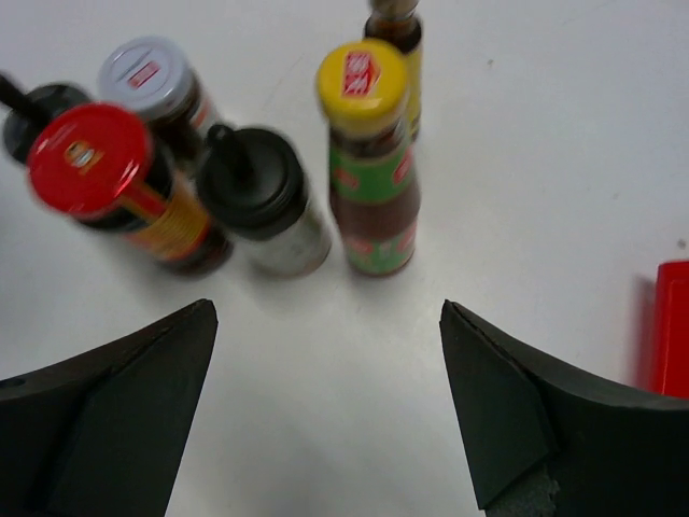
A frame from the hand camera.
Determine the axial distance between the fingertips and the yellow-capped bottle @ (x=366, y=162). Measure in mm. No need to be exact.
59
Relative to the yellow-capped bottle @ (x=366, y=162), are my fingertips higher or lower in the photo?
lower
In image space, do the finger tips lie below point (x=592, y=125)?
yes
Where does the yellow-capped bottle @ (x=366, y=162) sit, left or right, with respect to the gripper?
right
